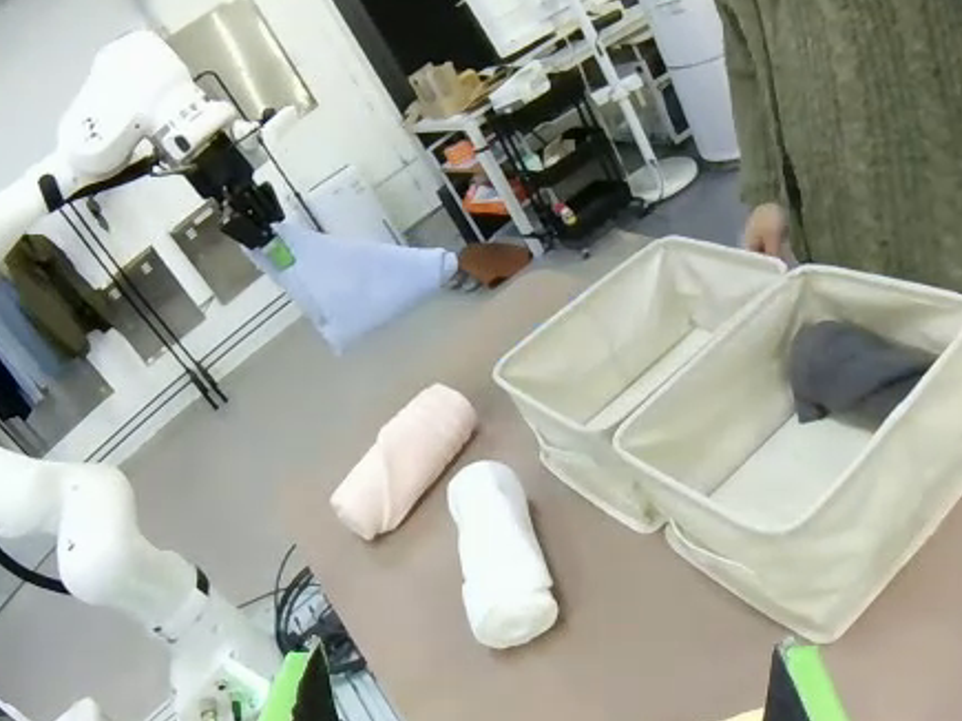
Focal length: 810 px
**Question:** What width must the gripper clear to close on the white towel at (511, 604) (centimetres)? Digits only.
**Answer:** 7.8

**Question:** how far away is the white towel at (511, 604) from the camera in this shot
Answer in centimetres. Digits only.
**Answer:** 71.6

